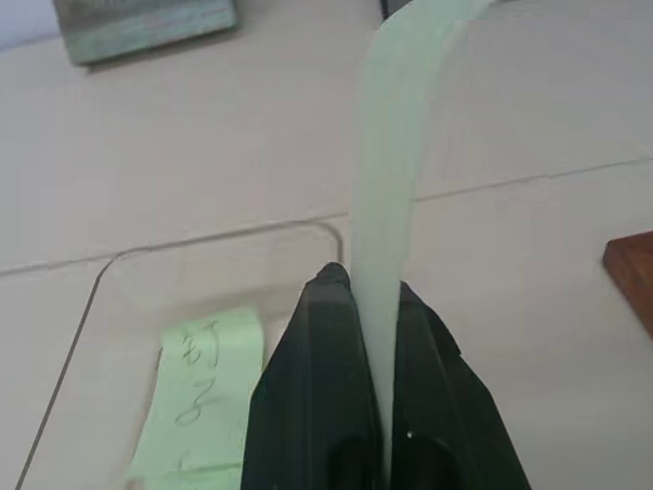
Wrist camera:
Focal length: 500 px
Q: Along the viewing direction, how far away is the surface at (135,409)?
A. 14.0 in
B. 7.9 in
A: B. 7.9 in
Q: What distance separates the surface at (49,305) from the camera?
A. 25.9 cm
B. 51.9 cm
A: A. 25.9 cm
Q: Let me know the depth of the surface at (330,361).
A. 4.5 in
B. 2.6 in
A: B. 2.6 in
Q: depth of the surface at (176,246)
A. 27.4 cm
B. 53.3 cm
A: A. 27.4 cm
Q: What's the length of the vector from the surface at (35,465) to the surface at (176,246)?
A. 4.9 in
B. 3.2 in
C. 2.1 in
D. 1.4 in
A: A. 4.9 in
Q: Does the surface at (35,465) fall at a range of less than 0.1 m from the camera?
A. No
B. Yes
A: A. No
